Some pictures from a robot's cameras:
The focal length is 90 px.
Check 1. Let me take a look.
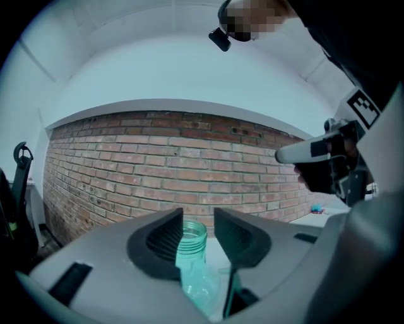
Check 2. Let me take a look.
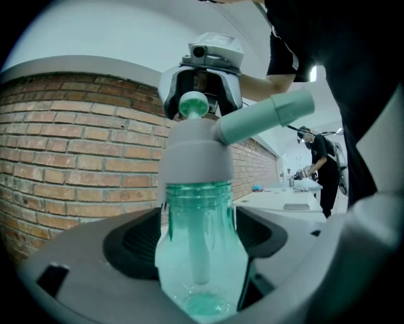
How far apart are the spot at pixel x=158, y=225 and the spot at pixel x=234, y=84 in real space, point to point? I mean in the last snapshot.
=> Looks like 0.190 metres.
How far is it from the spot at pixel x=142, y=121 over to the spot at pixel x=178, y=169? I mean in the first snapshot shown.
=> Best guess: 0.386 metres.
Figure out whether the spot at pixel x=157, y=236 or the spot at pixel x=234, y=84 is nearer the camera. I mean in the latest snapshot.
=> I'd say the spot at pixel x=157, y=236.
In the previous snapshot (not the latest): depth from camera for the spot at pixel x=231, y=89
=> I'd estimate 0.453 metres.
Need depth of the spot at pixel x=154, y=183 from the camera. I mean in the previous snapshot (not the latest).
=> Estimated at 0.459 metres.
